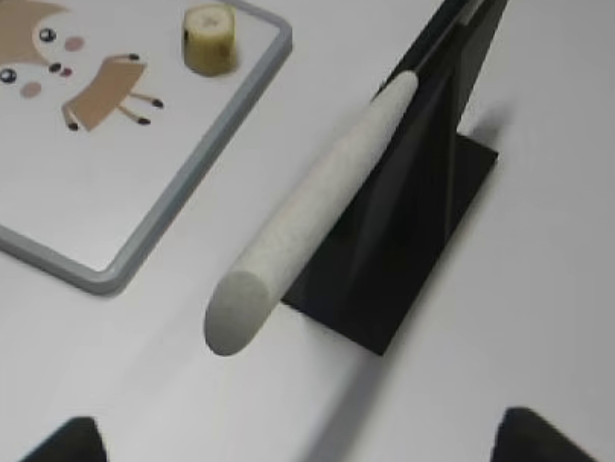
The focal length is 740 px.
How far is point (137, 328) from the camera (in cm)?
37.3
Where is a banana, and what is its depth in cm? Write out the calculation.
Position in the image: (209, 25)
Opposite edges: (183, 40), (235, 40)
Span in the image = 235 - 183 = 52 px
True span: about 3.0 cm
Distance = focal length * true span / span in the image = 740 * 3.0 / 52 = 42.7 cm
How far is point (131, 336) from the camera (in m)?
0.37
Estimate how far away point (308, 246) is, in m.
0.24
